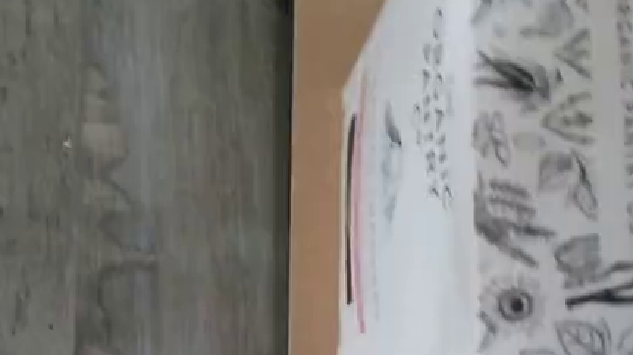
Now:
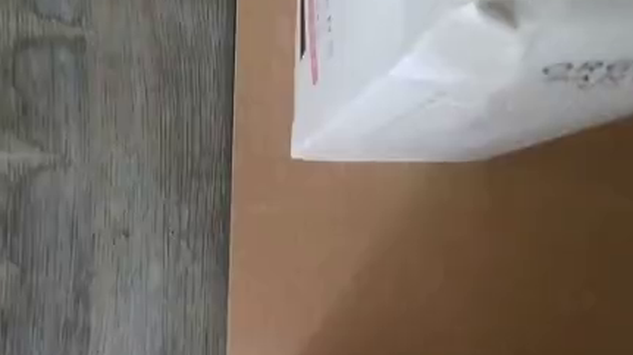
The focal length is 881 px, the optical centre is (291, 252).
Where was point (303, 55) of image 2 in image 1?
[349, 303]
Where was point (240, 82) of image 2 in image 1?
[293, 311]
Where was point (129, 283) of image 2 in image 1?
out of view
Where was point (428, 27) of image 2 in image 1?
out of view
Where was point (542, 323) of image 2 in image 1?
out of view
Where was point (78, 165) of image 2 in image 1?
out of view
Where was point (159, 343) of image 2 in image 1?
out of view
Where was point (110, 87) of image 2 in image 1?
[179, 302]
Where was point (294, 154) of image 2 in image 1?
out of view
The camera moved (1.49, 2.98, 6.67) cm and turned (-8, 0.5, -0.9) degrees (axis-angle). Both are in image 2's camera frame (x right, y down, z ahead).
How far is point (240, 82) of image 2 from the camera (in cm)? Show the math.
In image 1: (293, 311)
Lens distortion: small
Corrected for the turn = (293, 311) rotated by (8, -0.5, 0.9) degrees = (285, 188)
Shift in y = 188 - 82 = 106 px
Pixels from centre = 188 - 252 = -64 px
Depth = (focal length * move down - pixels from centre * move ahead) / shift = (881 * 2.98 - (-64) * 6.67) / 106 = (2625.38 - (-426.88)) / 106 = 3052.26 / 106 = 28.8 cm
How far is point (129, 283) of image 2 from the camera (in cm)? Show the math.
In image 1: out of view, so can't triangulate
Depth ≈ 35.6 cm
